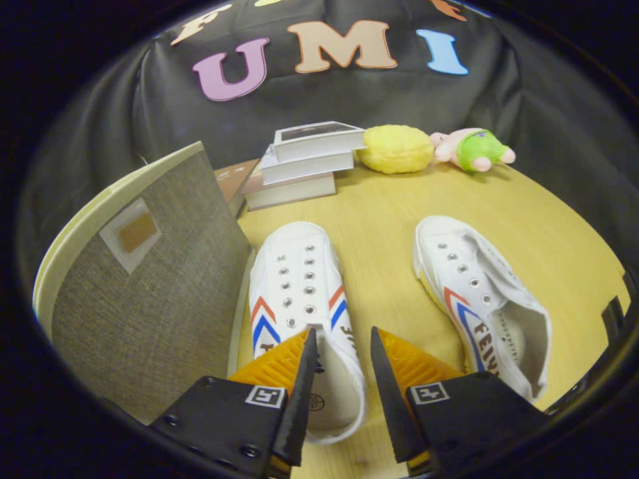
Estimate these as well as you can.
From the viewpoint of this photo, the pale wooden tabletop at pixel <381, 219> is 299 millimetres away.
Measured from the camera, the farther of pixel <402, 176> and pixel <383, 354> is pixel <402, 176>.
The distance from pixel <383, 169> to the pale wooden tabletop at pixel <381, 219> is 149 millimetres.
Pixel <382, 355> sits 99 millimetres from the camera.
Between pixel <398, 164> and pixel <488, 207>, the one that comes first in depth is pixel <488, 207>.
